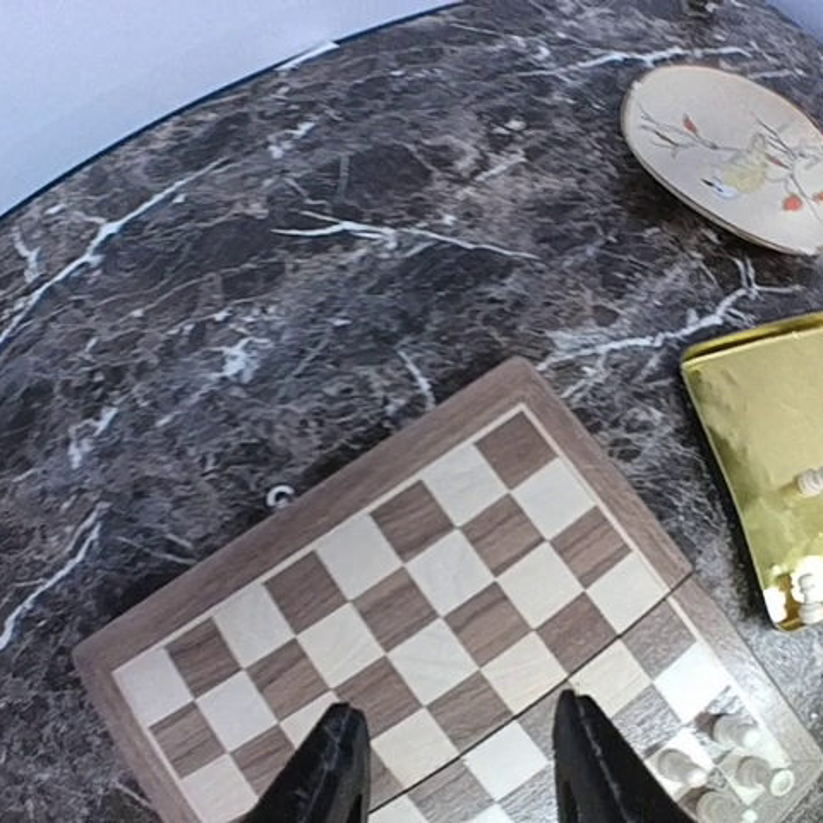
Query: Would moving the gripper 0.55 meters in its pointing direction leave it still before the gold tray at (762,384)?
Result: no
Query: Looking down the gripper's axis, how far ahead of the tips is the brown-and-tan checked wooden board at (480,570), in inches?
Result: 6.0
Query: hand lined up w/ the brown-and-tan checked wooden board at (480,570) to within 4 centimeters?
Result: no
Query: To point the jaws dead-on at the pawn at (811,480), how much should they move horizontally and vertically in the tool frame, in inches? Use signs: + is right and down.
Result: 8.2, 2.7
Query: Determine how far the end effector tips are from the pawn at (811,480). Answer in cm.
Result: 29.2
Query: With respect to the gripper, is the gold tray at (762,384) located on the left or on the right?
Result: right
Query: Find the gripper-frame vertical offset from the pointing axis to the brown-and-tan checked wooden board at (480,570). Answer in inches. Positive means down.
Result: 3.5
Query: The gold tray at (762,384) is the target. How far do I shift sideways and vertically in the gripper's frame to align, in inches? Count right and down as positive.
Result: 7.5, 1.2
